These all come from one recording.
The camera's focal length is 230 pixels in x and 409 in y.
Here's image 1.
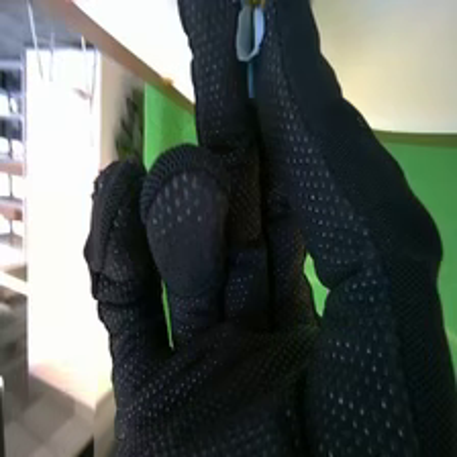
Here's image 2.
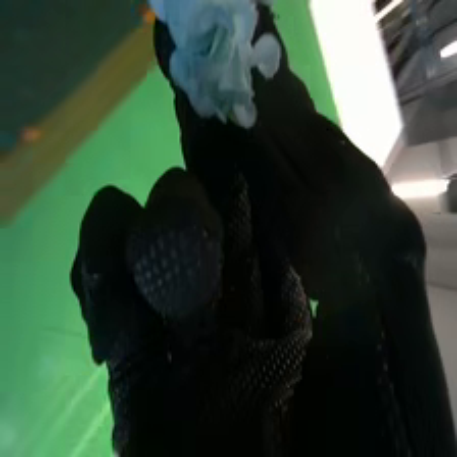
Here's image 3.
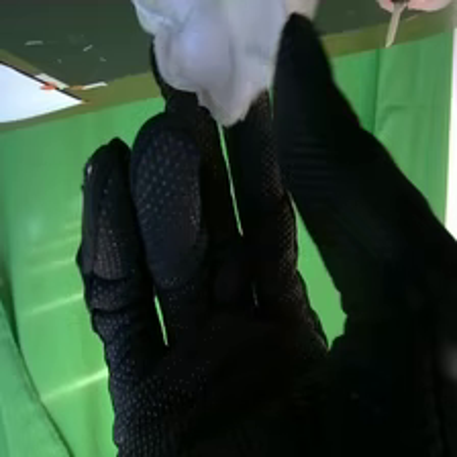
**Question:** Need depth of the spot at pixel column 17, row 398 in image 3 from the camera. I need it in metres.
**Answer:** 0.7

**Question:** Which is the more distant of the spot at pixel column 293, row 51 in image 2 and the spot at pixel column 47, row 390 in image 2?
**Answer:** spot at pixel column 293, row 51 in image 2

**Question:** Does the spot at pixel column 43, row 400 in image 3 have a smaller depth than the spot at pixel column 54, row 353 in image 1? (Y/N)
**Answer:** Y

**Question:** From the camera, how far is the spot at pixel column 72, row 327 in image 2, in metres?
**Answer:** 0.6

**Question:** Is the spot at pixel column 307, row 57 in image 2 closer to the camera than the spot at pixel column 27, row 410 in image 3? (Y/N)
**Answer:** N

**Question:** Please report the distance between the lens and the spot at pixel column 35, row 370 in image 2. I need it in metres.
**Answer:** 0.6

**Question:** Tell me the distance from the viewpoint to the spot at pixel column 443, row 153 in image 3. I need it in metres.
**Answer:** 0.9

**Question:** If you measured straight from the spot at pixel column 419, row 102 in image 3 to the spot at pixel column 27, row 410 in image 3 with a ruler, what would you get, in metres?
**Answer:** 1.5

